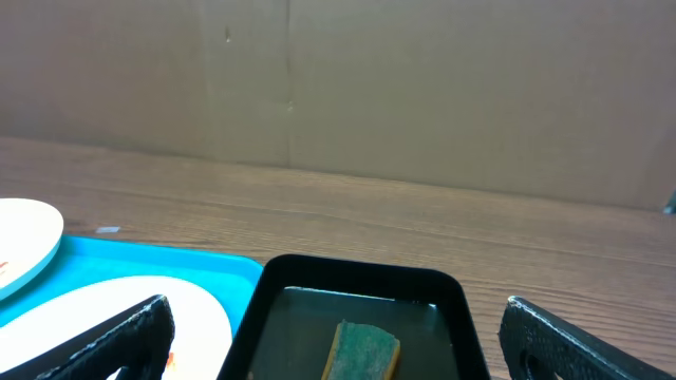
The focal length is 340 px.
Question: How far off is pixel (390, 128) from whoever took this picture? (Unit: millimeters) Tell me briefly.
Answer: It's roughly 590 mm from the lens.

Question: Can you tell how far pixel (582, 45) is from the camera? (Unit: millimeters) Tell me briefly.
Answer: Somewhere near 496 mm.

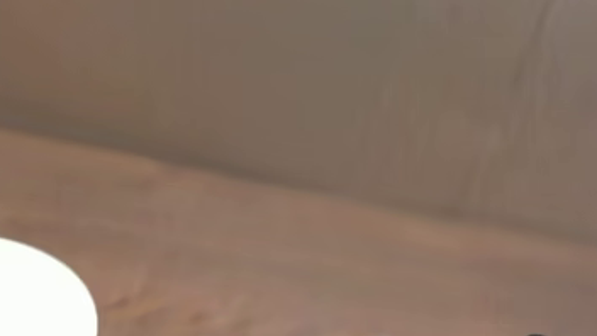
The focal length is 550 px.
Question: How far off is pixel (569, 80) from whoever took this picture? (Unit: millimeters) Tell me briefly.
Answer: It's roughly 633 mm from the lens.

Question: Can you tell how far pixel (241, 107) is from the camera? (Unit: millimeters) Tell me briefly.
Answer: Somewhere near 610 mm.

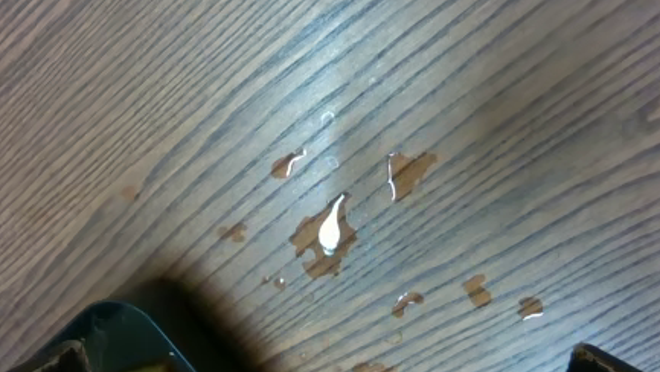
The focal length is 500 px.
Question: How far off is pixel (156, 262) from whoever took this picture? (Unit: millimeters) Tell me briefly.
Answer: It's roughly 272 mm from the lens.

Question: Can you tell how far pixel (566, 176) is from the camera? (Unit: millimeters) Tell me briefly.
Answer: Somewhere near 225 mm.

